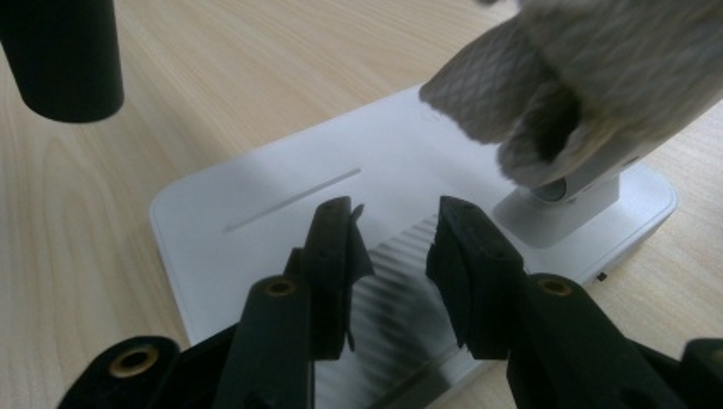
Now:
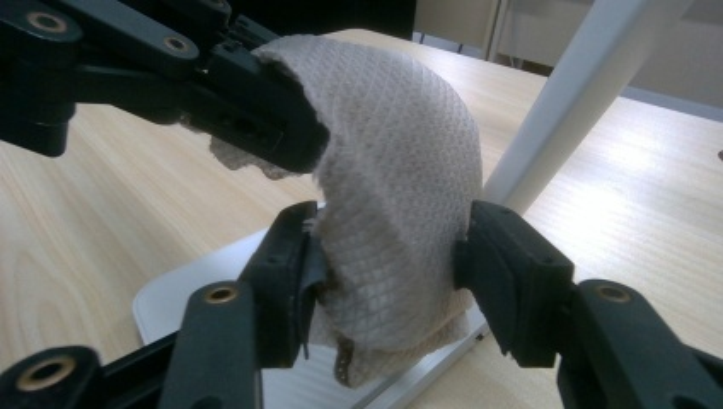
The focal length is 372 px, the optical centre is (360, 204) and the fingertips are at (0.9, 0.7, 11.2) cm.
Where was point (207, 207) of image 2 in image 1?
[251, 101]
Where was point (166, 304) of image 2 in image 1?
[190, 210]
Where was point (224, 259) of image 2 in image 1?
[264, 158]
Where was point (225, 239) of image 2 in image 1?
[269, 135]
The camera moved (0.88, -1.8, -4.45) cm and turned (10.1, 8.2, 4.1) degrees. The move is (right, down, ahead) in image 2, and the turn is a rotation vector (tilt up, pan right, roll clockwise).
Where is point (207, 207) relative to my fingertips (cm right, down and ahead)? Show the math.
Match in image 1: (251, 101)
Lens distortion: small
Corrected for the turn = (251, 101) rotated by (-10.1, -8.2, -4.1) degrees = (190, 175)
Parallax in y = 175 - 207 = -32 px
Pixels from centre = 175 - 204 = -29 px
Depth = (focal length * move down - pixels from centre * move ahead) / parallax = (372 * (-1.8) - (-29) * (-4.45)) / (-32) = (-669.6 - 129.05) / (-32) = -798.65 / (-32) = 25.0 cm
Right of the camera = (x - centre x) * depth / focal length = (207 - 360) * 25.0 / 372 = -10.3 cm
Down from the camera = (y - centre y) * depth / focal length = (207 - 204) * 25.0 / 372 = 0.2 cm
From the fingertips = (right, down, depth) - fingertips = (-10.3, 0.2, 25.0) - (0.9, 0.7, 11.2) = (-11.2, -0.5, 13.8) cm
Would the fingertips close on that exact spot? no
